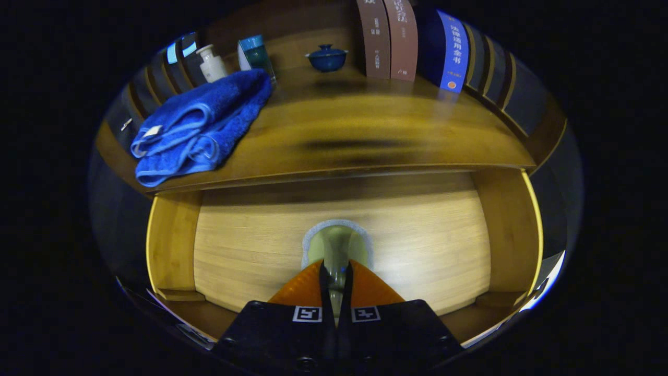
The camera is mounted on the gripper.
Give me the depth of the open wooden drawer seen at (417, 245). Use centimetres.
19.5 centimetres
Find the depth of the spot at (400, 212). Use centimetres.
21.8 centimetres
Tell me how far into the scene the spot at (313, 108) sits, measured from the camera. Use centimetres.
15.3 centimetres
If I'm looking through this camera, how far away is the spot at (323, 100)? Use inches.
6.3 inches
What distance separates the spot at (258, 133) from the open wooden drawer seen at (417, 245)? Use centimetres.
23.4 centimetres
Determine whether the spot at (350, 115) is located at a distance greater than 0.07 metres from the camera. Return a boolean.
true
